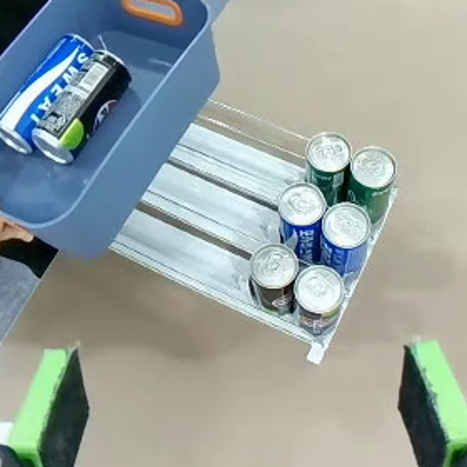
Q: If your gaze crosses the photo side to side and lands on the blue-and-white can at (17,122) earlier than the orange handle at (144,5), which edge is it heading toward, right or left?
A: Right.
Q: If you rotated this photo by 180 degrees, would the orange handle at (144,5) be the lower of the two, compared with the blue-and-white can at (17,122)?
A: Yes.
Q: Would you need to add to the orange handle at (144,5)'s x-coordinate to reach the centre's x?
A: Yes.
